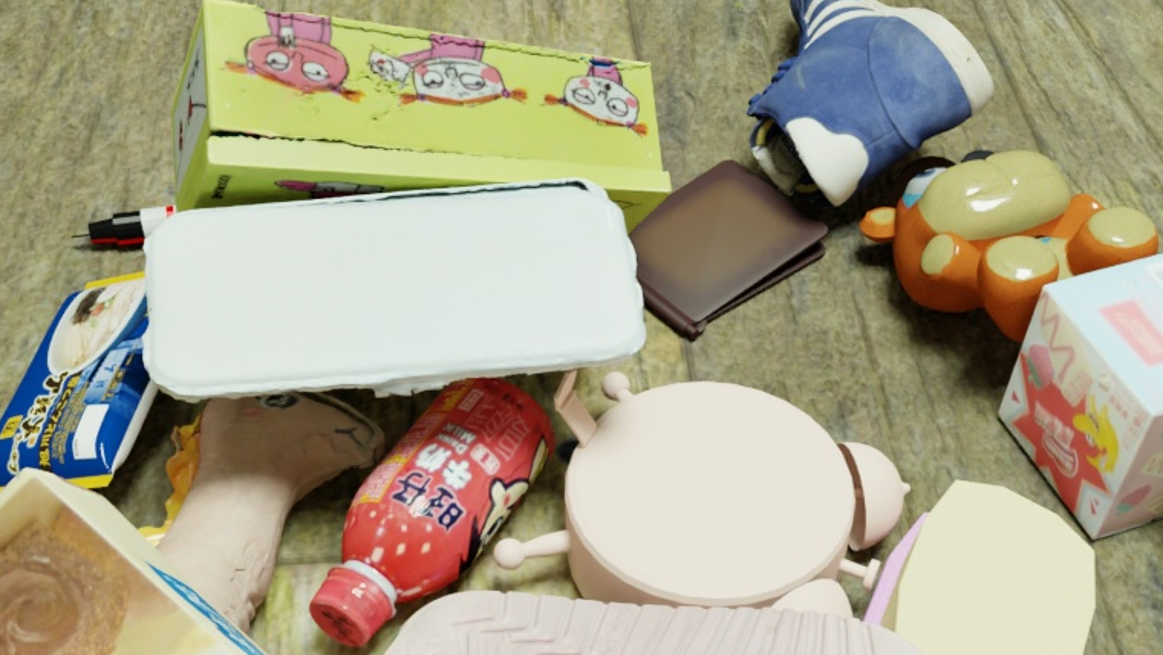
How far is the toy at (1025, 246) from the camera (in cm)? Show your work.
Edges: (860, 221), (1159, 251)
Physical size ≈ 16.2 cm
Size in pixels = √((1159 - 860)² + (251 - 221)²) = 301 px
Focal length ≈ 1400 px
Distance from the camera = focal length · physical size / size in pixels = 1400 · 16.2 / 301 = 75.3 cm
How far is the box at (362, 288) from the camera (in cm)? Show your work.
Edges: (149, 317), (638, 279)
Physical size ≈ 22.3 cm
Size in pixels = √((638 - 149)² + (317 - 279)²) = 490 px
Distance from the camera = focal length · physical size / size in pixels = 1400 · 22.3 / 490 = 63.7 cm
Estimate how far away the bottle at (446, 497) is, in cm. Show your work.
Edges: (528, 395), (322, 631)
Physical size ≈ 14.1 cm
Size in pixels = √((528 - 322)² + (631 - 395)²) = 313 px
Distance from the camera = focal length · physical size / size in pixels = 1400 · 14.1 / 313 = 63.1 cm
